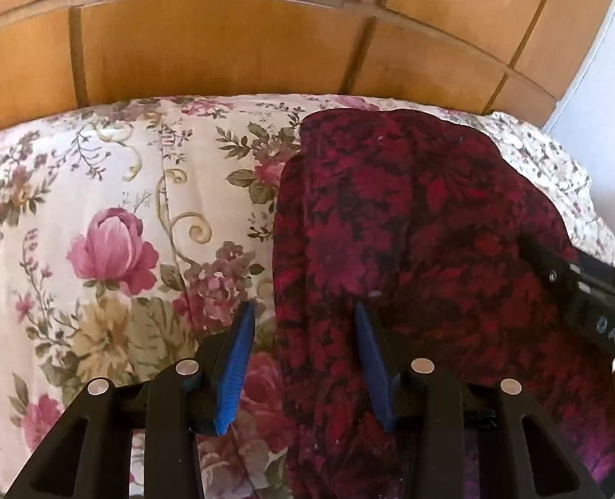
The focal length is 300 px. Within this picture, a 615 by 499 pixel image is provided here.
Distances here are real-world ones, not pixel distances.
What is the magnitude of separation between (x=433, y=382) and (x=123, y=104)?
366mm

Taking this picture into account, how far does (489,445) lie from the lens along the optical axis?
0.06 m

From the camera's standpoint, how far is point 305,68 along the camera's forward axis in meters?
0.37

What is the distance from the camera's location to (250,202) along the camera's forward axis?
0.732 ft

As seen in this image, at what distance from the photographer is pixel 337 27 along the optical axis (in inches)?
12.78

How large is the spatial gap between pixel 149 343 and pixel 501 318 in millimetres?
181

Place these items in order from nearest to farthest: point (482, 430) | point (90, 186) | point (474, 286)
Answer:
point (482, 430), point (474, 286), point (90, 186)

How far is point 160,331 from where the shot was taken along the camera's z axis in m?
0.15

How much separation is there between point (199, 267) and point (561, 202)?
0.61 metres

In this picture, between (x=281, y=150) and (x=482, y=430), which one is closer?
(x=482, y=430)

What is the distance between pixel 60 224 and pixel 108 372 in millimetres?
114

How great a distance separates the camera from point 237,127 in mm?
269

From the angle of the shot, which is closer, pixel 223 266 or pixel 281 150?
pixel 223 266

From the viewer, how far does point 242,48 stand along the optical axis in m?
0.31

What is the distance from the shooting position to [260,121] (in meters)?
0.28

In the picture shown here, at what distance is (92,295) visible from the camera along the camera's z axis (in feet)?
0.49

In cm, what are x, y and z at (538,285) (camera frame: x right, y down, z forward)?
(12.8, 2.2, 13.4)

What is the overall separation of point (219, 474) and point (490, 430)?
4.83 inches

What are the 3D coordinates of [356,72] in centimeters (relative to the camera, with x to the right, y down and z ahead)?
(7.4, -26.4, 39.8)

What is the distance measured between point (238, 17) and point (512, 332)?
39.1cm

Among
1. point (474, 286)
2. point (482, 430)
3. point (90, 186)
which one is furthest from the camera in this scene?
point (90, 186)

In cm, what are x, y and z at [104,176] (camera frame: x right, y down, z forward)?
(-16.0, -5.5, 19.6)
